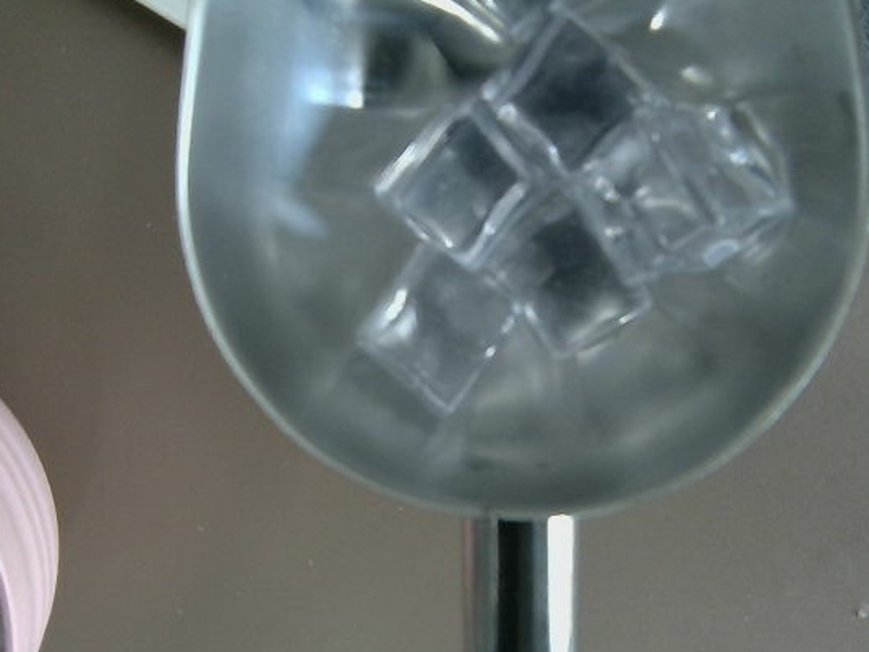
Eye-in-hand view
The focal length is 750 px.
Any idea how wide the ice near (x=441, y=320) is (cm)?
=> The span of the ice near (x=441, y=320) from edge to edge is 1.8 centimetres.
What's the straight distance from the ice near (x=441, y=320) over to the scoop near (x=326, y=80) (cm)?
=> The distance separating the ice near (x=441, y=320) and the scoop near (x=326, y=80) is roughly 3.7 centimetres.
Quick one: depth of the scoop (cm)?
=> The picture puts the scoop at a depth of 10.3 centimetres.
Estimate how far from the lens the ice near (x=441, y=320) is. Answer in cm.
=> The distance from the camera to the ice near (x=441, y=320) is 10.8 centimetres.
